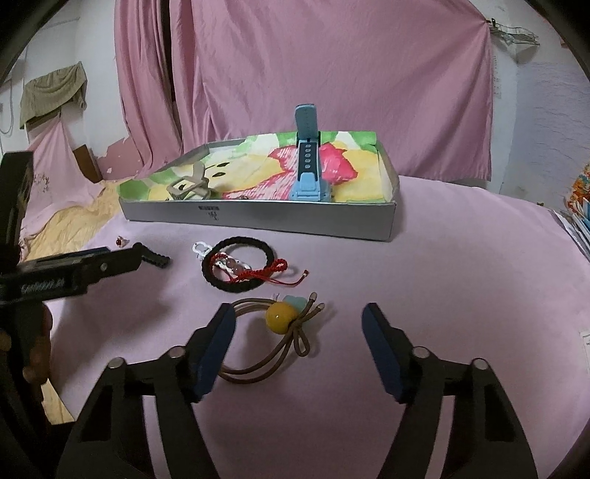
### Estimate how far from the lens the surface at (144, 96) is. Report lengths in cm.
The surface at (144, 96) is at a depth of 100.1 cm.

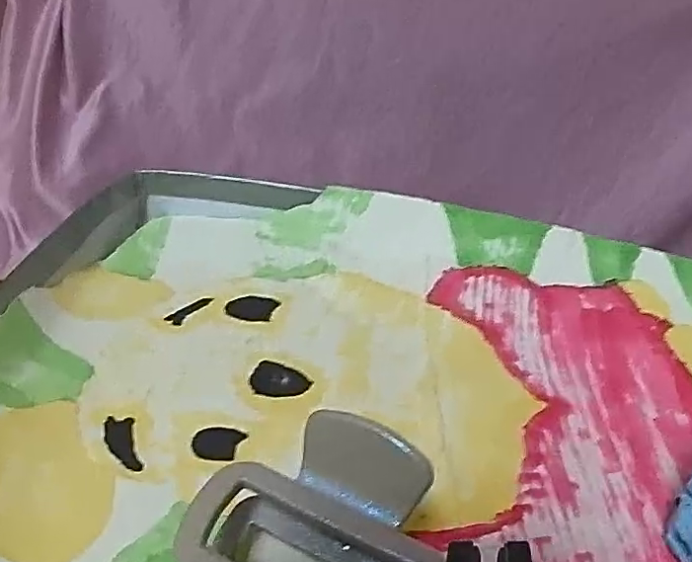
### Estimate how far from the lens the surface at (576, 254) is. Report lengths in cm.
The surface at (576, 254) is at a depth of 30.5 cm.

